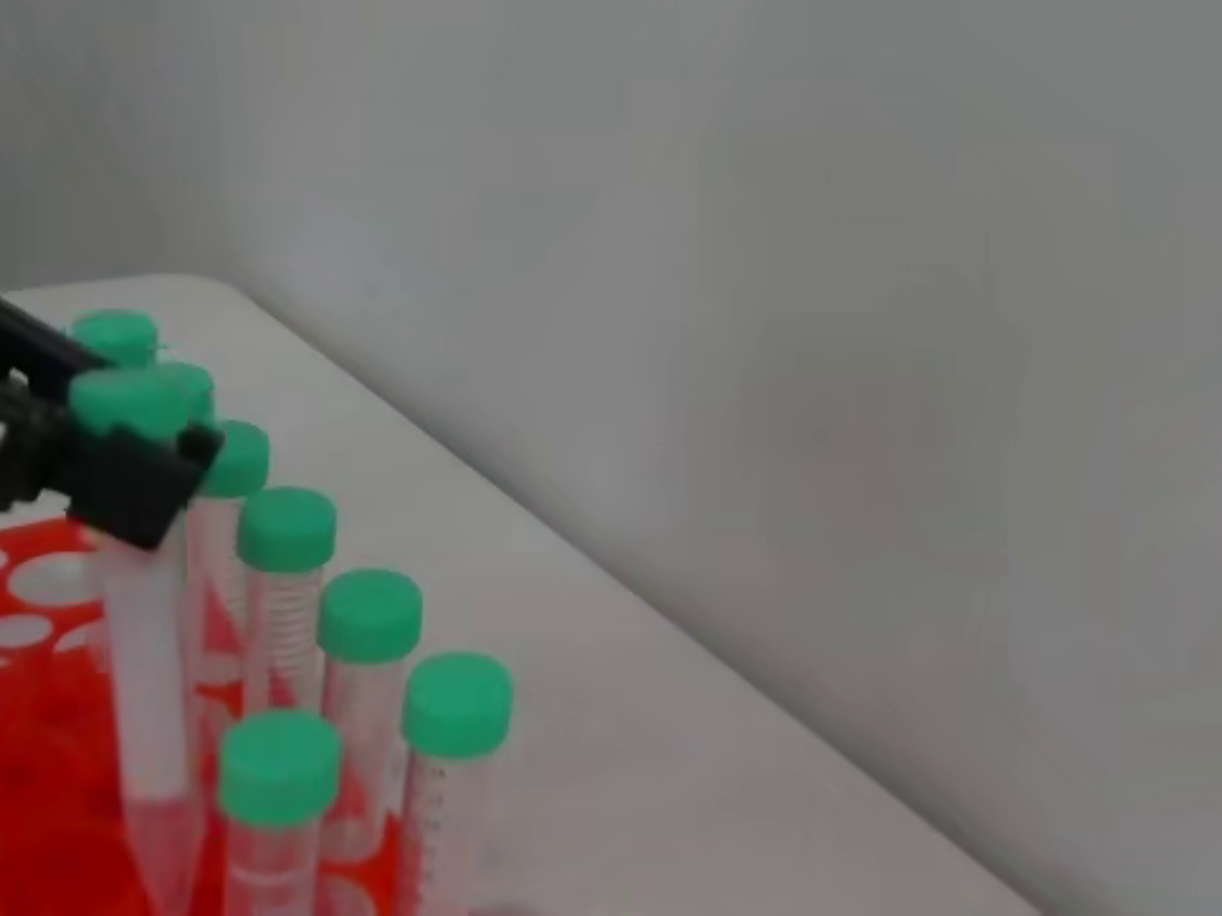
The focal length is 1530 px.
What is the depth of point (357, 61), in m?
0.596
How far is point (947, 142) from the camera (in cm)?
41.4
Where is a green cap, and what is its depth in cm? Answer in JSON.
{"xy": [459, 694], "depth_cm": 27.9}
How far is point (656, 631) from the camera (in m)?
0.495
